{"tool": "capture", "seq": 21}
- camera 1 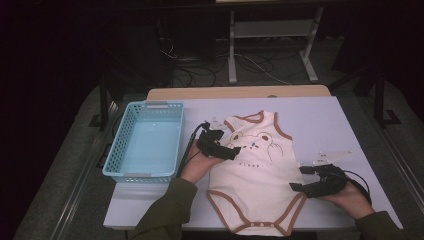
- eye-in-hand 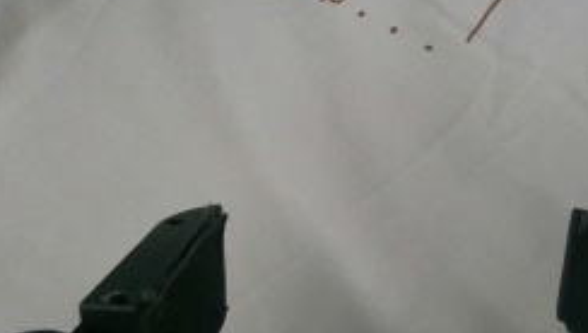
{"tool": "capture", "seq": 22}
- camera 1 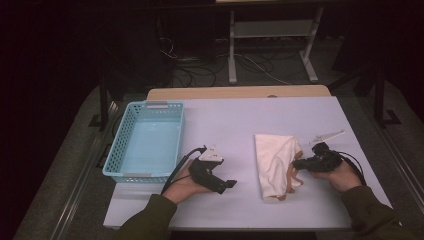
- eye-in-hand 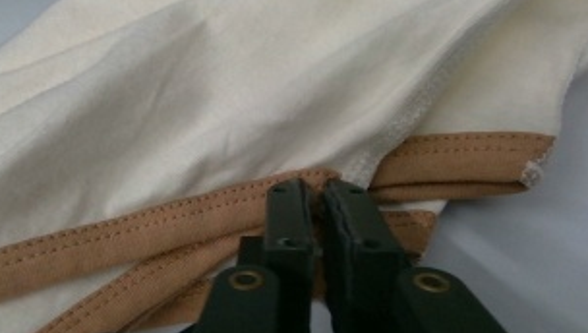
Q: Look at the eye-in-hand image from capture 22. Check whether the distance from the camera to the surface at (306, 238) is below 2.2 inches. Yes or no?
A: No.
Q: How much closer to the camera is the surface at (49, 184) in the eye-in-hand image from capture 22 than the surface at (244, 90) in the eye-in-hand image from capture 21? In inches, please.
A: 3.0
